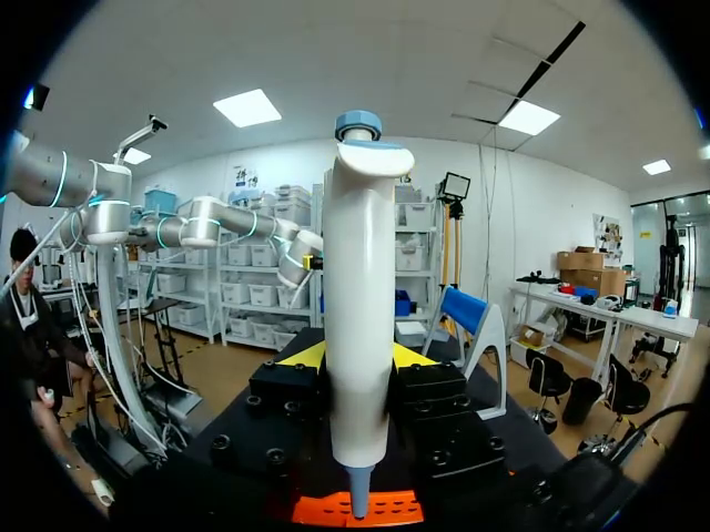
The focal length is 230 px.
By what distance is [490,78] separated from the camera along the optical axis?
4.306 feet

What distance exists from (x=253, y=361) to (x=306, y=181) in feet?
7.18

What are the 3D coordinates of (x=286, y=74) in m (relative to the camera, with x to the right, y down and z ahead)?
(-0.631, -1.599, 1.488)

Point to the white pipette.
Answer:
(361,300)

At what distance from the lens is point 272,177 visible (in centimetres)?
279.4

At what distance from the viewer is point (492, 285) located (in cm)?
263.8

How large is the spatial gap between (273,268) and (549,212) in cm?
377.8

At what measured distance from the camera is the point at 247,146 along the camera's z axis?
278.4 centimetres

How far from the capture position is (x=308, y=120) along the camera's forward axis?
2.31 metres

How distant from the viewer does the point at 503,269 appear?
103.42 inches

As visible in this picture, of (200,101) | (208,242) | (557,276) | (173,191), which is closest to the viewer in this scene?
(208,242)

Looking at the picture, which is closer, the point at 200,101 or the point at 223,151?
the point at 200,101

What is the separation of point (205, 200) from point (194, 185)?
3.17 m

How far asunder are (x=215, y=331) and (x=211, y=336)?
15.2 cm

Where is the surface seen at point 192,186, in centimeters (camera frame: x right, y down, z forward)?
(-264.6, -115.0, 288.8)

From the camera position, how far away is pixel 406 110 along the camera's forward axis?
2.09 metres

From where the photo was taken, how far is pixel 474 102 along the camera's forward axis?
1742 mm

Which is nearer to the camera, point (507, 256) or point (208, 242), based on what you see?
point (208, 242)
